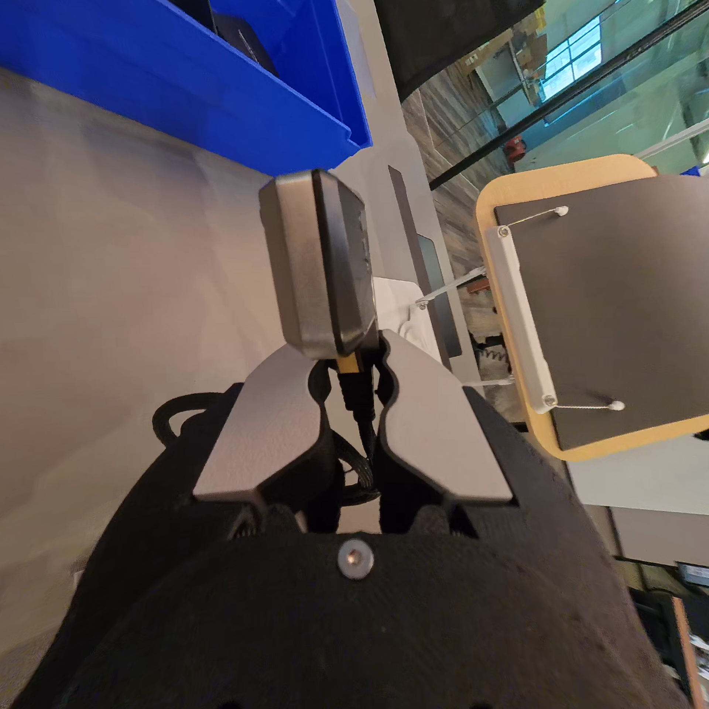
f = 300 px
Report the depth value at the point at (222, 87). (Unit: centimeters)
22.0 centimeters
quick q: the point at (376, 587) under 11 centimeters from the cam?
Yep
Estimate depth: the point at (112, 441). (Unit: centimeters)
18.6 centimeters
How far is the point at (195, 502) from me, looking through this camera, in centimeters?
6.1 centimeters
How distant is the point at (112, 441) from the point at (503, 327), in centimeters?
37.0 centimeters
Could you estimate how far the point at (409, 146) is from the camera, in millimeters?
672 millimeters
